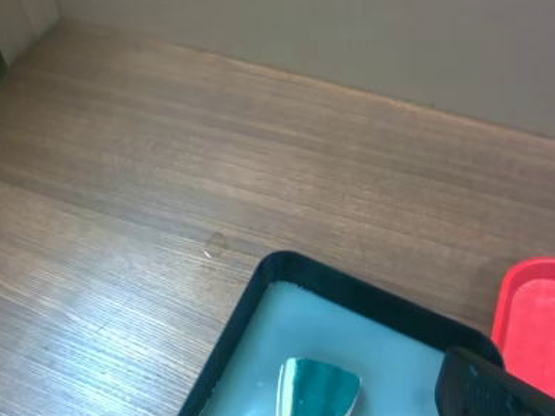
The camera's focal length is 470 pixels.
depth of pixel (144, 215) ... 45 cm
pixel (510, 202) range from camera ... 49 cm
farther target (pixel (376, 344), pixel (205, 77)) ... pixel (205, 77)
